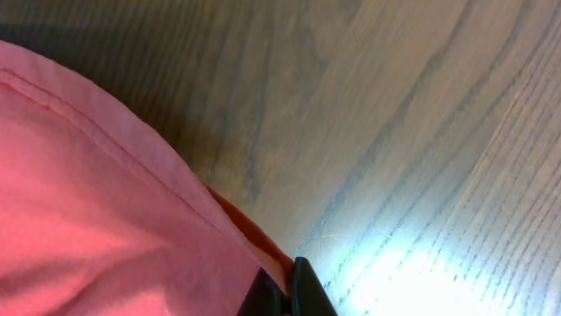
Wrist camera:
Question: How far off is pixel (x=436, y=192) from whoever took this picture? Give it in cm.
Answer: around 18.1 cm

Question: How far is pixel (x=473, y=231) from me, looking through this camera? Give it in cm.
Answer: around 18.3 cm

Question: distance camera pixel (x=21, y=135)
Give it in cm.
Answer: around 14.8 cm

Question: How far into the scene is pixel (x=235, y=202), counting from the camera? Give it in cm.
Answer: around 17.8 cm

